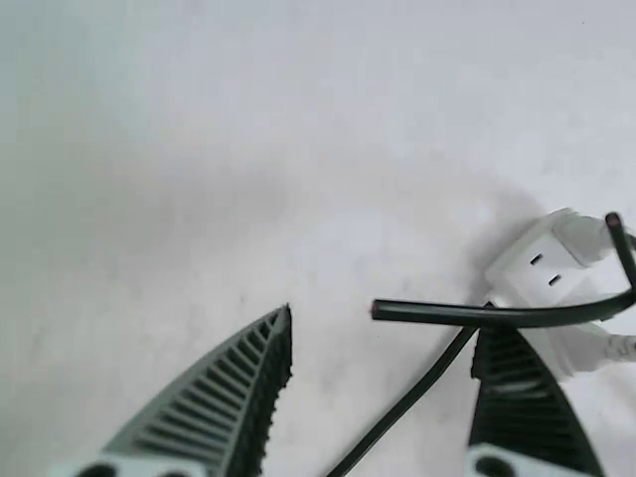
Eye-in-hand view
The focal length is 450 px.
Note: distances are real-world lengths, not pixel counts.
**Question:** how far between the spot at [635, 225] and the spot at [612, 103]
**Answer:** 7 cm or so.

**Question:** How much farther into the scene does the spot at [427, 76] lie than the spot at [568, 341]?
**Answer:** Approximately 5 cm.

**Question:** Does the spot at [612, 103] or the spot at [163, 197] sit farther from the camera?
**Answer:** That's the spot at [612, 103].

